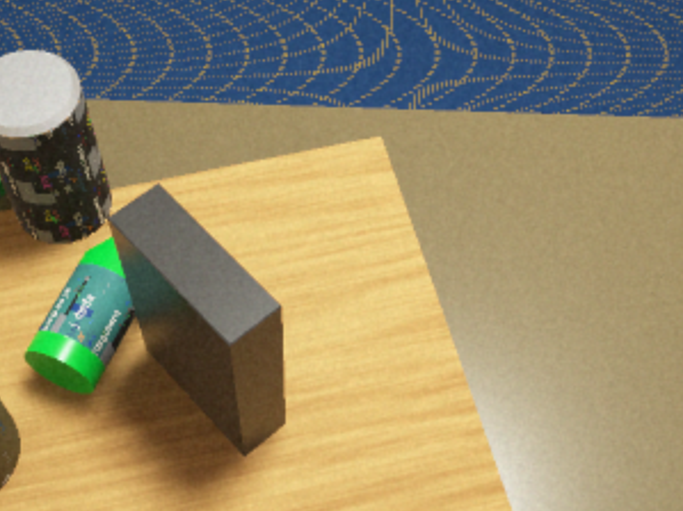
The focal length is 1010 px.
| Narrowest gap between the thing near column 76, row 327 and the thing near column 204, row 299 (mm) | 10 millimetres |
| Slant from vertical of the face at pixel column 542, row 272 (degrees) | 90° |
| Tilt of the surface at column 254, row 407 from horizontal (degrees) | 90° |
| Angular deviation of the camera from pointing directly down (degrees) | 32° |
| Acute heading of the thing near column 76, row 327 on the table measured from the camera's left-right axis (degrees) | 69° |
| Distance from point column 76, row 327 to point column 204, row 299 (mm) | 141 millimetres |
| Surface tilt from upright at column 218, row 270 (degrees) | 90° |
